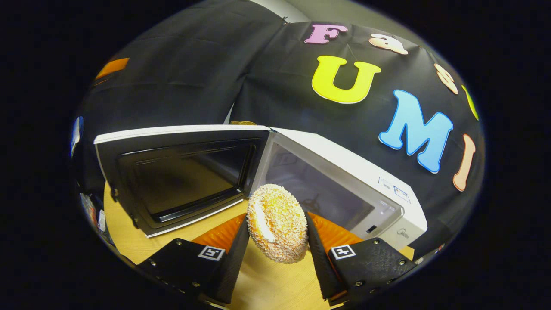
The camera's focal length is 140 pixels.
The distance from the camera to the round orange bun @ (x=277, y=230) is 10.4cm.
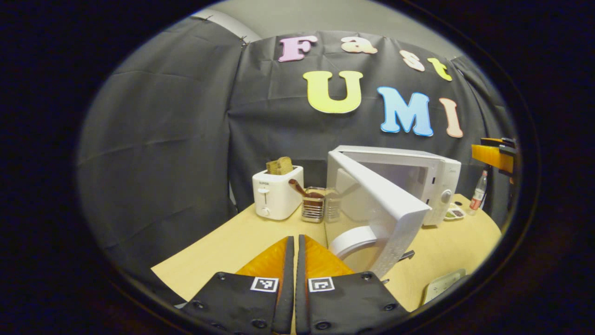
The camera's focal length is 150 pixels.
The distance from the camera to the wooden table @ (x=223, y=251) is 32.2cm.
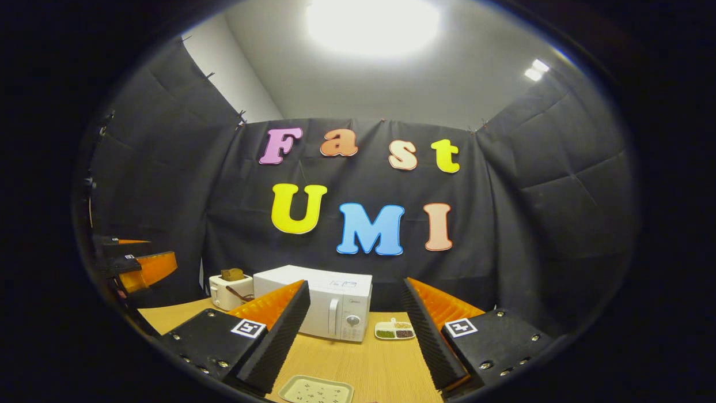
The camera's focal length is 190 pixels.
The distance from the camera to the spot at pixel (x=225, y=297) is 49.0cm.
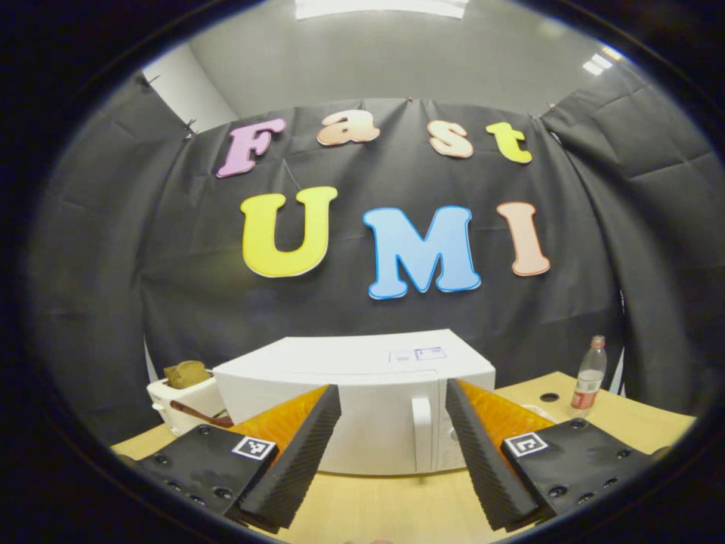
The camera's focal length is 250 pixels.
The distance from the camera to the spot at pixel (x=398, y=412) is 26.9cm.
